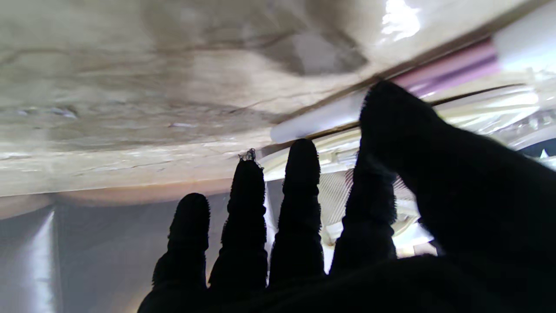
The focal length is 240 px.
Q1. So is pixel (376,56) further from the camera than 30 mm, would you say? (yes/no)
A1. Yes.

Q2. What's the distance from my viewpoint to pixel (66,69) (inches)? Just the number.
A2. 2.6

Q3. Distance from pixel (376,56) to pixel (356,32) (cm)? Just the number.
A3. 1.8

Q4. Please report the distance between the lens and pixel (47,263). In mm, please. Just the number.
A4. 318

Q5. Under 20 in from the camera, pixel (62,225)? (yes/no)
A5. Yes.

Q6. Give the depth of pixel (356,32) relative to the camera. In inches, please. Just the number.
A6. 2.6

